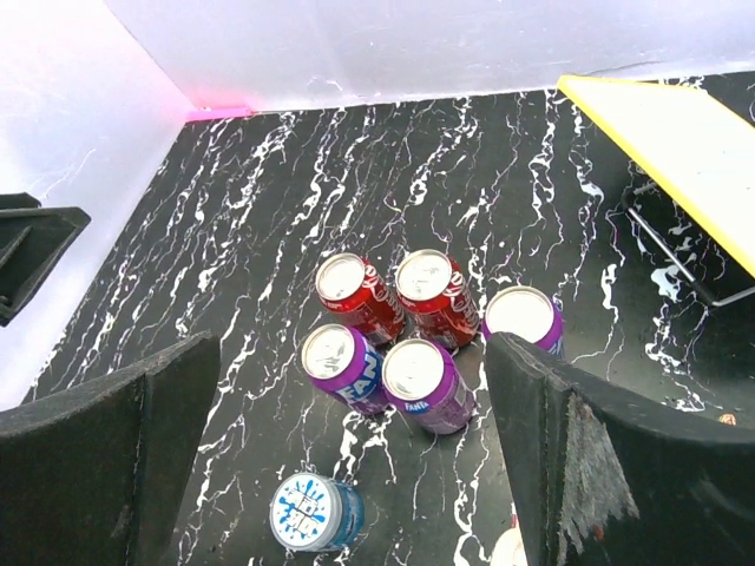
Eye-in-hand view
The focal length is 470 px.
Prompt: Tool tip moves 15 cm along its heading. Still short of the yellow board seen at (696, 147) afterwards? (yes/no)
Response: yes

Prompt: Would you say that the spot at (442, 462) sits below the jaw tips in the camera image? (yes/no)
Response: Yes.

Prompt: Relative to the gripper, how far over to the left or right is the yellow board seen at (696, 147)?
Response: Around 29.4 cm right.

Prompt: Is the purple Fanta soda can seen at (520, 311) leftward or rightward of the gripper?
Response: It's right for the purple Fanta soda can seen at (520, 311).

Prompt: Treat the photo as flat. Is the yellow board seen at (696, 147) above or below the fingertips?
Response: In the photo, the yellow board seen at (696, 147) is above the fingertips.

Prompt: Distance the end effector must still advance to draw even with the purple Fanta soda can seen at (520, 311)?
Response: Close to 14.1 cm.

